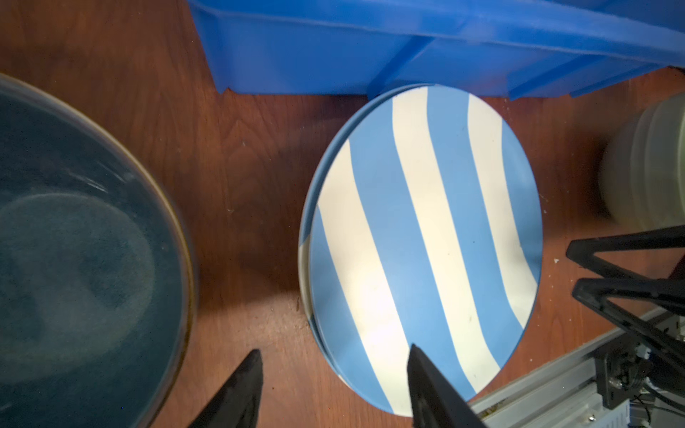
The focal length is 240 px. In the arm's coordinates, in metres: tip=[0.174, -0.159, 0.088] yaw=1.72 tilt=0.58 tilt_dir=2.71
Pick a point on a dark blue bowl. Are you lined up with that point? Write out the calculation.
Dark blue bowl: pixel (98, 284)
Spot straight below the gripper: (312, 327)
Gap right in the image ≈ -0.106 m
Gap up in the image ≈ 0.021 m
Image right, in the arm's axes = (cos(yaw), sin(yaw)) = (cos(1.72), sin(1.72)) = (-0.149, 0.989)
Image up, in the arm's axes = (-sin(yaw), cos(yaw)) = (-0.989, -0.149)
Move = gap right * image right + gap up * image up = -0.106 * (-0.149, 0.989) + 0.021 * (-0.989, -0.149) = (-0.005, -0.108) m
Goal = tip + move = (0.174, -0.159) + (-0.005, -0.108) = (0.169, -0.267) m
Length of the move = sqrt((-0.005)^2 + (-0.108)^2) = 0.108 m
Lined up (within 0.02 m)? 0.108 >= 0.02, so no
